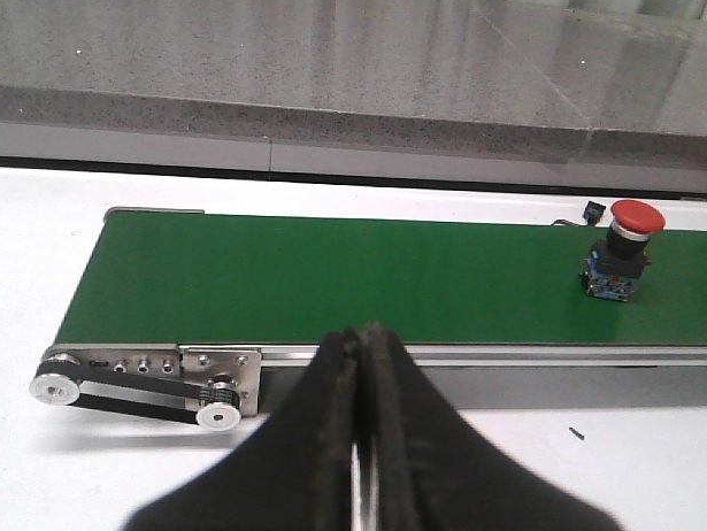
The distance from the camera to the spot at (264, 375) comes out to 40.1 cm.
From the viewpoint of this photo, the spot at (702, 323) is 44.5 cm away.
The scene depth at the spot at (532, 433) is 43.0 cm.
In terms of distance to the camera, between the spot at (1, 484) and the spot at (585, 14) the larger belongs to the spot at (585, 14).
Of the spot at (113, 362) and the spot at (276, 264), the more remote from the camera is the spot at (276, 264).
